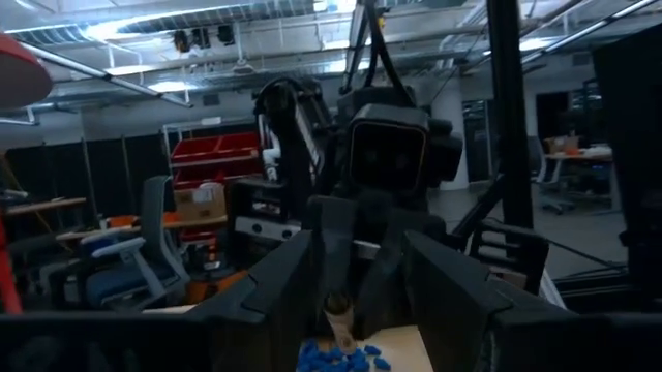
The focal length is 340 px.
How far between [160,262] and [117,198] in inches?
98.23

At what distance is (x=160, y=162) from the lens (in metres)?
4.027

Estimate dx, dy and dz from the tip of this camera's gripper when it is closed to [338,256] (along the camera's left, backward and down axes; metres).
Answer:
(0.007, -0.046, 0.012)

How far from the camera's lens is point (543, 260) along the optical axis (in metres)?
0.174

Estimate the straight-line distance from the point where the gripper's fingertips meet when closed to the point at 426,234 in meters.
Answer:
0.075

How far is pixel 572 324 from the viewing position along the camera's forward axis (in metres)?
0.043

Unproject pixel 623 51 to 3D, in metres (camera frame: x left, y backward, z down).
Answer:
(-2.011, -2.299, -0.957)

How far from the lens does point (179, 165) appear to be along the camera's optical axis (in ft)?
11.688

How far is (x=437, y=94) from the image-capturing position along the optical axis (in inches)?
201.43

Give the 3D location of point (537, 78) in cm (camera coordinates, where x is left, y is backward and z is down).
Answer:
(-304.6, -495.0, -165.8)

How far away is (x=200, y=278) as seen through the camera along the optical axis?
219.4 centimetres

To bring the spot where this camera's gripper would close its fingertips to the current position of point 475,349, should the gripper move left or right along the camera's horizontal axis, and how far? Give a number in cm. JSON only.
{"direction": "right", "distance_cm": 1.8}

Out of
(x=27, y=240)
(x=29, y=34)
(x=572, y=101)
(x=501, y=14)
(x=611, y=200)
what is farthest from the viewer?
(x=572, y=101)

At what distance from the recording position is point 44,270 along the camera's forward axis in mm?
3140

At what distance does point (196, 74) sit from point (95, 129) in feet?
5.533

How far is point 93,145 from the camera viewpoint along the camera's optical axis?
404.8 centimetres

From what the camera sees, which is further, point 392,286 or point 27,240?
point 27,240

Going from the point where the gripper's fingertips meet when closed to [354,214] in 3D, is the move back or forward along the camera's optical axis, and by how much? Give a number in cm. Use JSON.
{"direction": "forward", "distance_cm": 7.1}

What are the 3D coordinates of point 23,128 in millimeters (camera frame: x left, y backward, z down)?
(4296, -4600, -839)

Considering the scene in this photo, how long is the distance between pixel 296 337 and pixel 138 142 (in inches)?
183.22

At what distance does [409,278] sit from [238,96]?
524.7 cm

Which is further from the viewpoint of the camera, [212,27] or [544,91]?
[544,91]

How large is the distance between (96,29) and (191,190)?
262.0 cm

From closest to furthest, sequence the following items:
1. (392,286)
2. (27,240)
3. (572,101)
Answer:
(392,286)
(27,240)
(572,101)

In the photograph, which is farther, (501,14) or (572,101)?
(572,101)

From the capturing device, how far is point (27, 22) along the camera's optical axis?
3527 mm

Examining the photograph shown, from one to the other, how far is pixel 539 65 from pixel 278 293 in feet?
19.906
